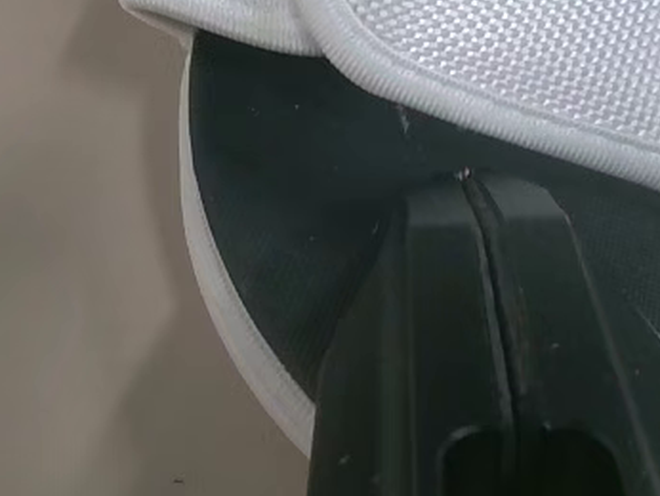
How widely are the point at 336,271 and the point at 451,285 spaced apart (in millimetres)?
29

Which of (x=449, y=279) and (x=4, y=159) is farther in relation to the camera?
(x=4, y=159)

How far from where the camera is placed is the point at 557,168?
9.7 centimetres

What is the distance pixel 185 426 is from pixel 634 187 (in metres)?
0.07

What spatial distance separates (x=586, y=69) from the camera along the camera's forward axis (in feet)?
0.31

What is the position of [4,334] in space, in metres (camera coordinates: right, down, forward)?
(-0.046, 0.012, 0.113)

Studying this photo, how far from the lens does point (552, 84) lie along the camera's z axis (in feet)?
0.31

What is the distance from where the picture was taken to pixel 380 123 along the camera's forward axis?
0.10 metres

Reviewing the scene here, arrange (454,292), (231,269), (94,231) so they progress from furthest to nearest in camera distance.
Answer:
(94,231) → (231,269) → (454,292)

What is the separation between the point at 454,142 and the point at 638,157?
2.5 centimetres

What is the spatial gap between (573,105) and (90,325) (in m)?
0.07

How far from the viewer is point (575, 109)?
0.10m

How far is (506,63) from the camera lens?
3.73 inches

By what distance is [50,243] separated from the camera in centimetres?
11.9

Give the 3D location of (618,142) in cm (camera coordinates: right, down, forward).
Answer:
(3.8, -1.4, 9.5)

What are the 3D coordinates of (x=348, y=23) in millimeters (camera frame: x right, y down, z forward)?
(2, -29, 94)

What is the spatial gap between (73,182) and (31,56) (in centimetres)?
3.0

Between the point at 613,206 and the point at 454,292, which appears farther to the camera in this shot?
the point at 613,206

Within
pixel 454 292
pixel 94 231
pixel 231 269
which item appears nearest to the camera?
pixel 454 292

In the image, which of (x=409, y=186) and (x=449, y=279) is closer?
(x=449, y=279)

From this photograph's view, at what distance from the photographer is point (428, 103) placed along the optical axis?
95 mm

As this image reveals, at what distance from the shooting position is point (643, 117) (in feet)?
0.32
